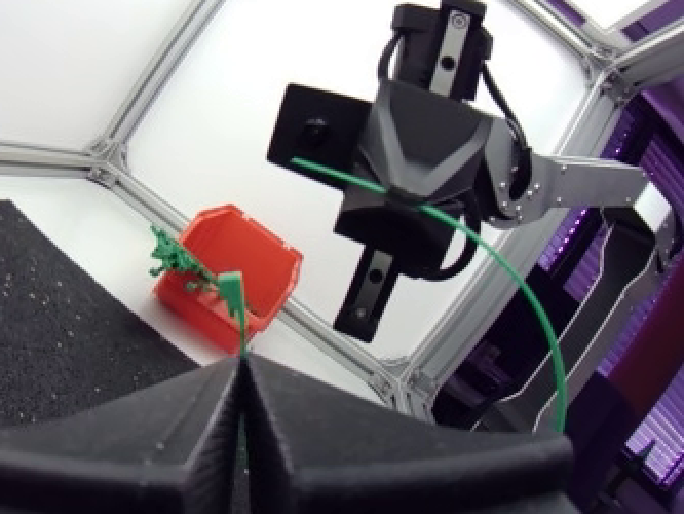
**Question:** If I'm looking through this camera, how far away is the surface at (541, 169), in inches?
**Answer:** 11.9 inches or so.

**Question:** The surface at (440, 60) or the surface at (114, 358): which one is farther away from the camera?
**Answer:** The surface at (114, 358) is farther.

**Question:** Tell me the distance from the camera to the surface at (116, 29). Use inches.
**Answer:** Its depth is about 24.2 inches.

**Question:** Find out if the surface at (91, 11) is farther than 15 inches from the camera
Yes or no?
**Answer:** yes

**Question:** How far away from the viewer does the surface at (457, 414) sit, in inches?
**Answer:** 53.6 inches or so.

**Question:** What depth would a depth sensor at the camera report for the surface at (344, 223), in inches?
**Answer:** About 7.7 inches.

